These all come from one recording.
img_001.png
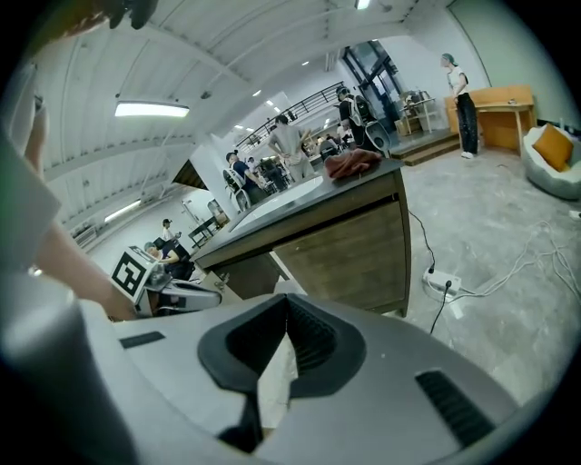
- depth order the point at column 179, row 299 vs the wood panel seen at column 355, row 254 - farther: the wood panel seen at column 355, row 254
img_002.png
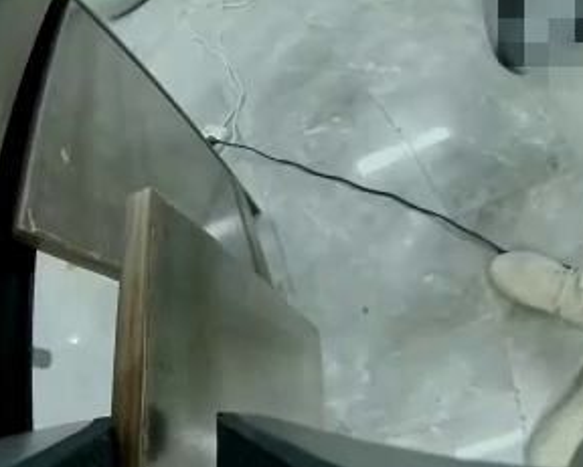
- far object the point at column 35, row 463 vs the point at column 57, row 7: the point at column 57, row 7
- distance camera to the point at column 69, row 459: 5 centimeters
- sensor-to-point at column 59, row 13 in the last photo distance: 24 centimeters
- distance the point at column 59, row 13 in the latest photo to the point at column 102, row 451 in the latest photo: 41 centimeters
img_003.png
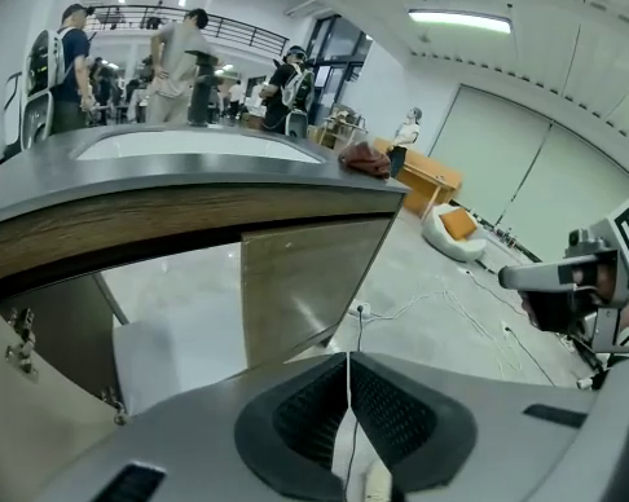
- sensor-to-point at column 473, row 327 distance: 112 centimeters
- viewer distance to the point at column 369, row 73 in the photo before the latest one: 97 centimeters
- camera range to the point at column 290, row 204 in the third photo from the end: 36 centimeters
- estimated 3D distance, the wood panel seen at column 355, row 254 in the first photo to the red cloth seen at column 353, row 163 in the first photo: 24 centimeters
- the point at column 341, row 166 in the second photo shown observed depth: 88 centimeters
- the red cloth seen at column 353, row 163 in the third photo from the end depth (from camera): 29 centimeters
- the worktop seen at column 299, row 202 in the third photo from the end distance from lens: 34 centimeters
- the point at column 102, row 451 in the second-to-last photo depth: 7 centimeters
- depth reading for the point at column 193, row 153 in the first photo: 297 centimeters
